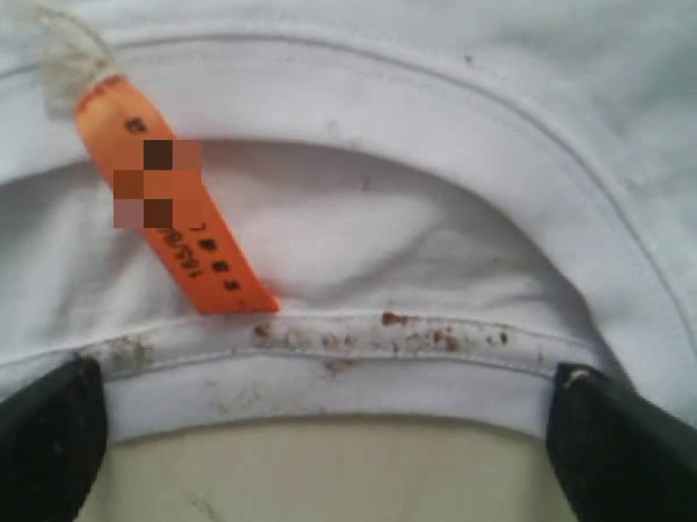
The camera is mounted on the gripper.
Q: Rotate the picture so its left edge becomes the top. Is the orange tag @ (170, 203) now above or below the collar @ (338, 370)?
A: above
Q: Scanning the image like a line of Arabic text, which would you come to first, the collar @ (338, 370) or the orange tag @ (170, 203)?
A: the collar
